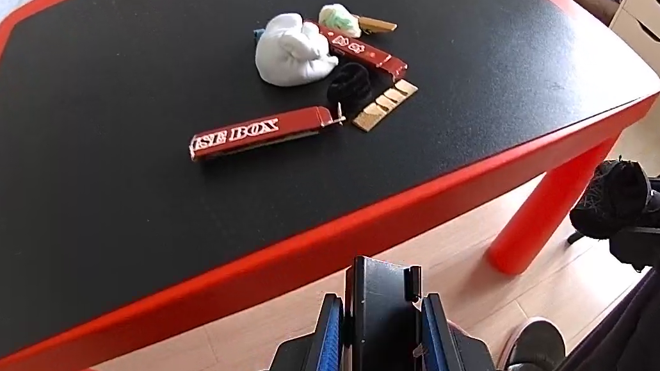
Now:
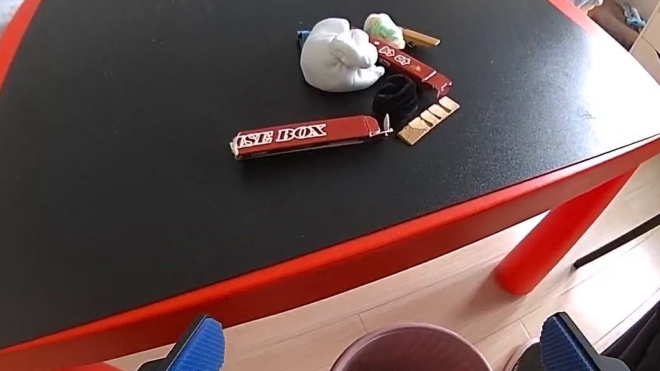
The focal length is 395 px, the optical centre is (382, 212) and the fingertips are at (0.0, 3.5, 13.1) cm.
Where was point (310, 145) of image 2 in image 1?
[263, 141]
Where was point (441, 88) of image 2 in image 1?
[396, 72]
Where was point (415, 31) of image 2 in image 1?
[371, 18]
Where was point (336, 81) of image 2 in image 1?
[288, 75]
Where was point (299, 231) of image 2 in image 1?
[257, 226]
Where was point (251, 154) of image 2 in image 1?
[207, 155]
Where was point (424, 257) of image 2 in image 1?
[389, 242]
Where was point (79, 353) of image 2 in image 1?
[63, 360]
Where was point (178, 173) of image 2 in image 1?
[143, 180]
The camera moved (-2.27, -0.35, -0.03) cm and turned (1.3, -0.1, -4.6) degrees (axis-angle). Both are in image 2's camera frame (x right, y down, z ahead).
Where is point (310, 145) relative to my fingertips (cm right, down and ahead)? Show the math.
In image 1: (263, 141)
Lens distortion: too large to triangulate
Estimated depth: about 21.9 cm
Right of the camera = (x - centre x) * depth / focal length = (310 - 382) * 21.9 / 395 = -4.0 cm
Down from the camera = (y - centre y) * depth / focal length = (145 - 212) * 21.9 / 395 = -3.7 cm
Offset = (right, down, depth) - fingertips = (-4.0, -3.7, 21.9) - (0.0, 3.5, 13.1) = (-4.0, -7.2, 8.8) cm
Between the fingers? no
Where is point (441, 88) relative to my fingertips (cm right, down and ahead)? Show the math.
In image 1: (396, 72)
Lens distortion: small
Corrected for the turn = (396, 72) rotated by (-1.3, 0.1, 4.6) degrees = (407, 84)
Parallax in x = 407 - 441 = -34 px
Pixels from centre = 407 - 382 = 25 px
Depth = (focal length * move right - pixels from centre * move ahead) / parallax = (395 * (-2.27) - 25 * (-0.03)) / (-34) = (-896.65 - (-0.75)) / (-34) = -895.9 / (-34) = 26.3 cm
Right of the camera: about 4.1 cm
Down from the camera: about -8.7 cm
Offset = (right, down, depth) - fingertips = (4.1, -8.7, 26.3) - (0.0, 3.5, 13.1) = (4.1, -12.2, 13.2) cm
Between the fingers? no
